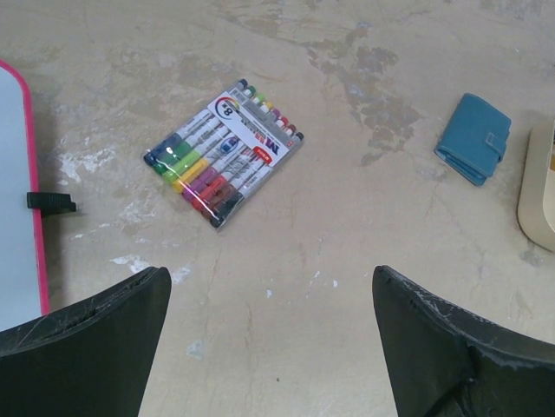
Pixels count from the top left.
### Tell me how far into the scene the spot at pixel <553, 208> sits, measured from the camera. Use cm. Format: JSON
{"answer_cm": 49}

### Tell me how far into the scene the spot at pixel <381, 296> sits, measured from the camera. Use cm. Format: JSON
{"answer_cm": 13}

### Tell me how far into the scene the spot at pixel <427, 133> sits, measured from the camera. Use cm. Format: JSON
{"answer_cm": 47}

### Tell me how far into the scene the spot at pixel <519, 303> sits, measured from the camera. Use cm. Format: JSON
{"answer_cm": 44}

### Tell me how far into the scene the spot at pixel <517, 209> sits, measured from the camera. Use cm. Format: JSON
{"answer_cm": 47}

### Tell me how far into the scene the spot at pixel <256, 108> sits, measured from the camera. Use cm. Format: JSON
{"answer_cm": 40}

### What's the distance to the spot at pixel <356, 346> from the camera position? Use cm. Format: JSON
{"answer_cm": 38}

